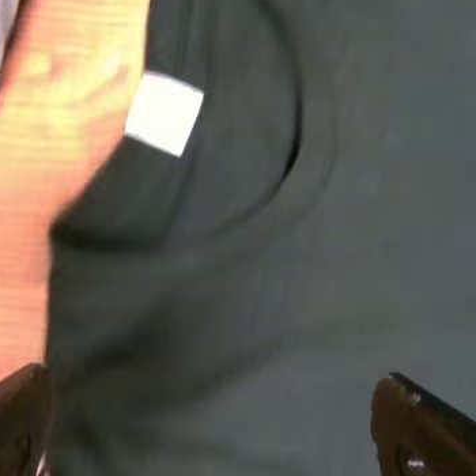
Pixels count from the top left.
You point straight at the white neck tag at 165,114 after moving 1.1 inches to the left and 1.0 inches up.
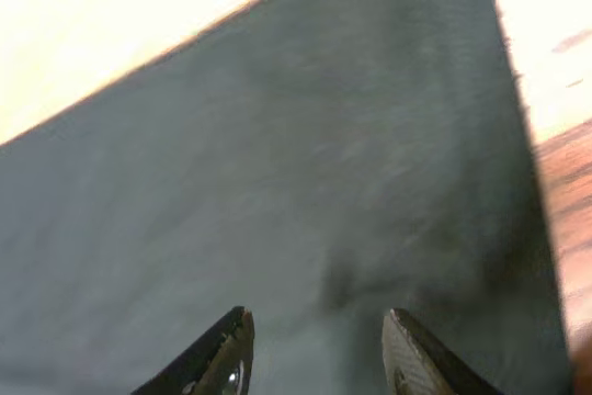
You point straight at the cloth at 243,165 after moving 1.2 inches to the left and 0.8 inches up.
